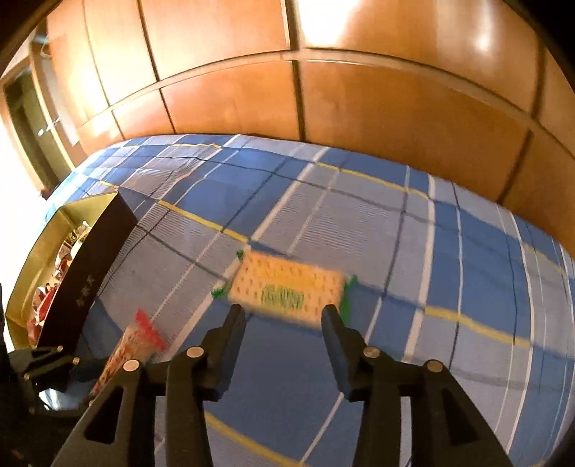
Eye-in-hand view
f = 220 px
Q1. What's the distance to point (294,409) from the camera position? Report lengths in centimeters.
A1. I'd say 12.7cm.

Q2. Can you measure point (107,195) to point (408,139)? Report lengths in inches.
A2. ~18.1in

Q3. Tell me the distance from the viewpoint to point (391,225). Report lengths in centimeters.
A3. It's 21.8cm away.

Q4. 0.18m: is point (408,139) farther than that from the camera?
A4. yes

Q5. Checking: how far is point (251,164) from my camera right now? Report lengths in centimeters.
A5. Depth: 30.6cm.

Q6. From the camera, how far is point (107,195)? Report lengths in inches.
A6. Depth: 9.4in.

